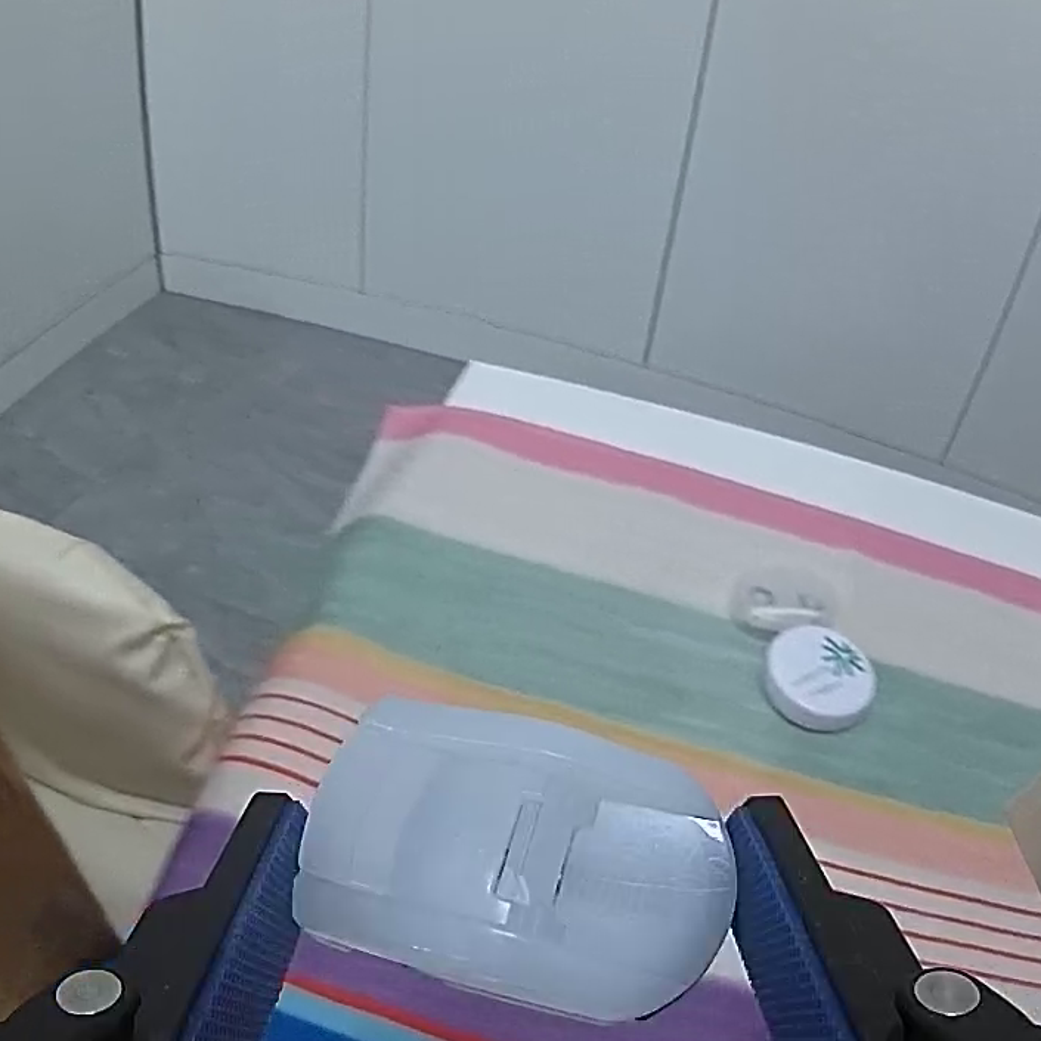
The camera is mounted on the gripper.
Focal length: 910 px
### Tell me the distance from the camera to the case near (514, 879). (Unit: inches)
4.3

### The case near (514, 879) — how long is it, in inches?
2.2

